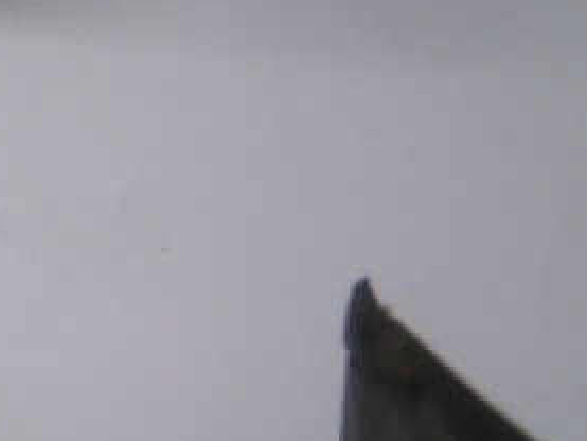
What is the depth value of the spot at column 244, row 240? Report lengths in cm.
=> 32.2 cm
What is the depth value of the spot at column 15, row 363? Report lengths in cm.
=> 29.7 cm
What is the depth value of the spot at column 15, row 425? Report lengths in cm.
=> 29.2 cm
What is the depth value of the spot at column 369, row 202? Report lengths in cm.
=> 33.5 cm
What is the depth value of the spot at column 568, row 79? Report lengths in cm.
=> 36.2 cm
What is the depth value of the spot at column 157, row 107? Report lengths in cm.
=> 32.8 cm
